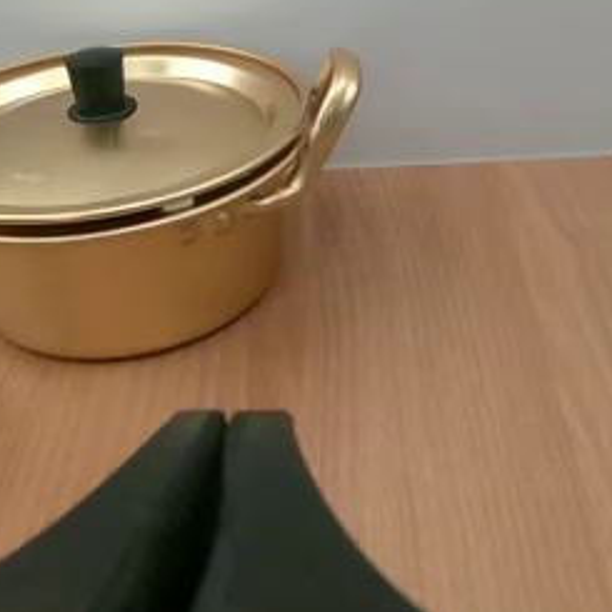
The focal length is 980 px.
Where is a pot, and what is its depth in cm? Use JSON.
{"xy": [121, 271], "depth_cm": 33.8}
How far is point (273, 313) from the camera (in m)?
0.39
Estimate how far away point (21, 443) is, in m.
0.34
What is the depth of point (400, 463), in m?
0.32
